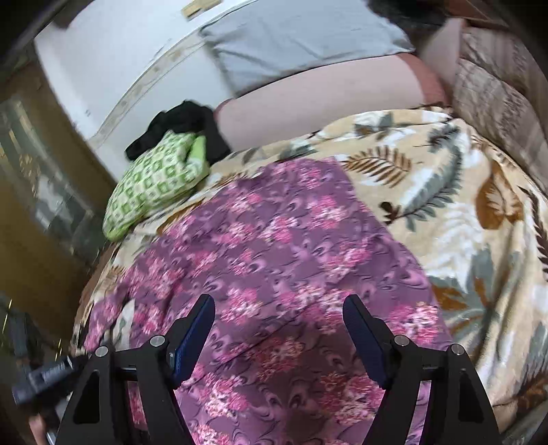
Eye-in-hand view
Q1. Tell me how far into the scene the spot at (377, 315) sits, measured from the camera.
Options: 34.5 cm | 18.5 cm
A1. 18.5 cm

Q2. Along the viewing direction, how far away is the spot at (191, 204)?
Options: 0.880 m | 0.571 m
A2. 0.571 m

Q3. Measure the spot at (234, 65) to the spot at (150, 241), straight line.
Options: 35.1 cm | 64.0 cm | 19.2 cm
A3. 64.0 cm

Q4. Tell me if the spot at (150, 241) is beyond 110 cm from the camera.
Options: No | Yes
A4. No

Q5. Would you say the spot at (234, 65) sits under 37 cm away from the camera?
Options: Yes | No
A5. No

